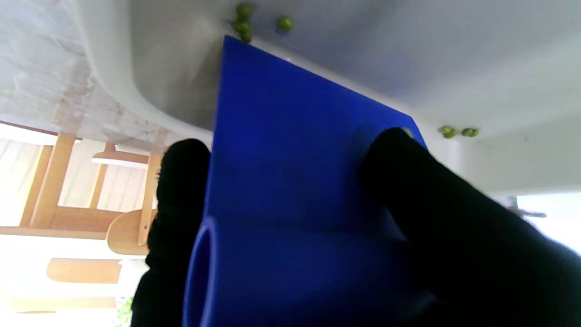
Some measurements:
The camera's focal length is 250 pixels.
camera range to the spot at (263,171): 68 mm.
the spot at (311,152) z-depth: 81 mm.
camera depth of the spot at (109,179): 279 mm.
